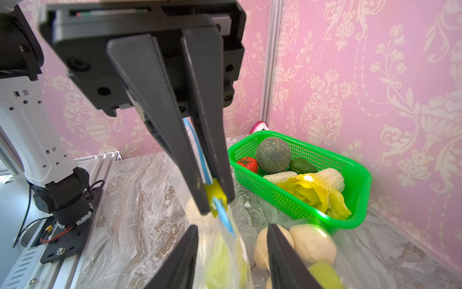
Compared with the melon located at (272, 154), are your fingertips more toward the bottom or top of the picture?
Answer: The fingertips are nearer the bottom of the picture than the melon located at (272, 154).
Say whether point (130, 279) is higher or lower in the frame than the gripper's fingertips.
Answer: Point (130, 279) is lower in the frame.
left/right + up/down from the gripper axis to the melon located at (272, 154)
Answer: It's 127 millimeters right and 174 millimeters down in the gripper's frame.
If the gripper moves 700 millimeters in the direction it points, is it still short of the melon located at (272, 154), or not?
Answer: no
